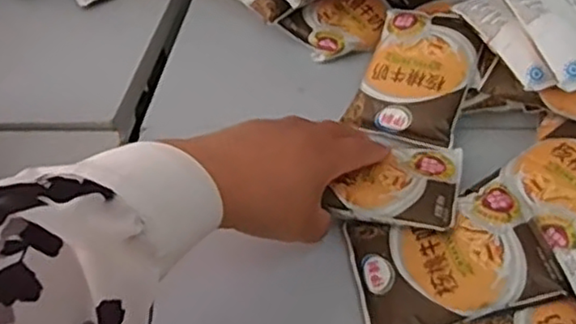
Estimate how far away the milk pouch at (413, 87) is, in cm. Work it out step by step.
Endpoints: (448, 13), (395, 137)
Physical size ~ 11.6 cm
Size in the image = sqrt((448 - 395)**2 + (137 - 13)**2) = 135 px
Focal length ~ 650 px
Depth = focal length * physical size / size in the image = 650 * 11.6 / 135 = 55.9 cm
